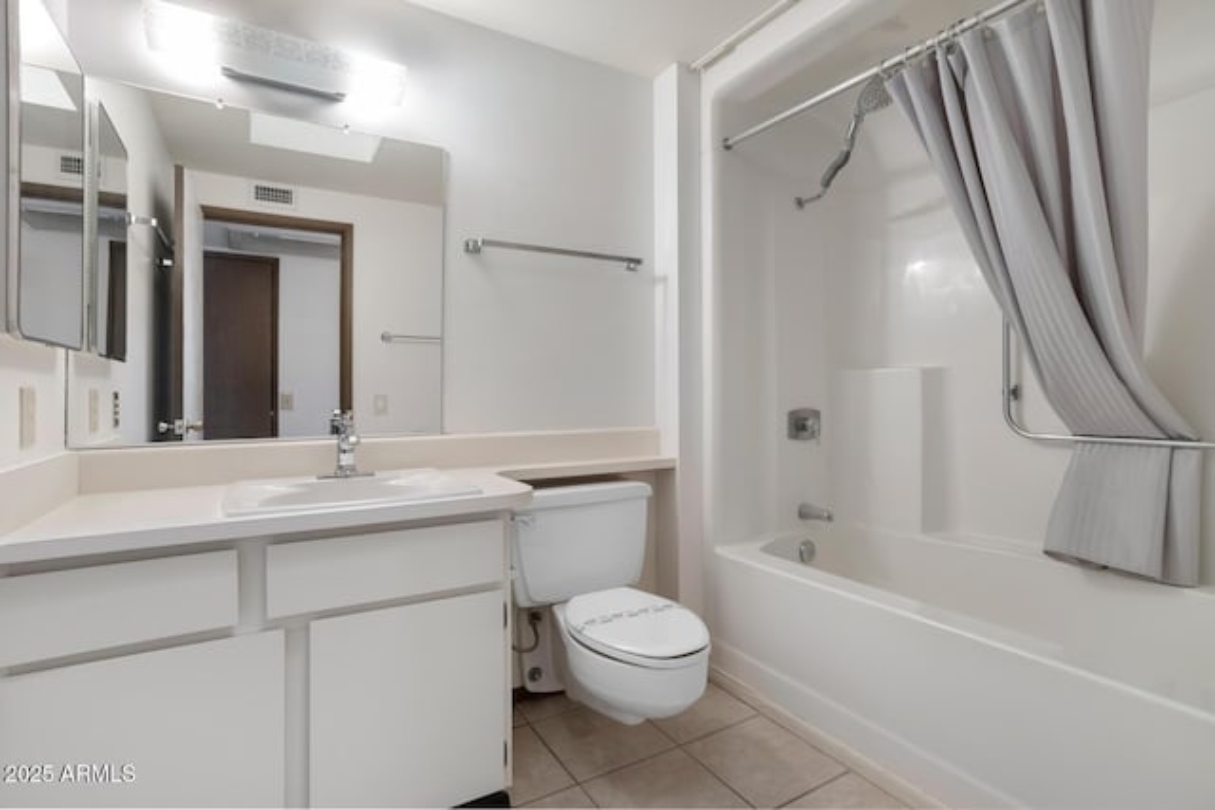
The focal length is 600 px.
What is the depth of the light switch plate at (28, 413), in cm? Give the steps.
Edges: (26, 386), (26, 448)
Real size ≈ 12.3 cm
Size in the image = 448 − 386 = 62 px
Depth = focal length × real size / size in the image = 600 × 12.3 / 62 = 119.0 cm
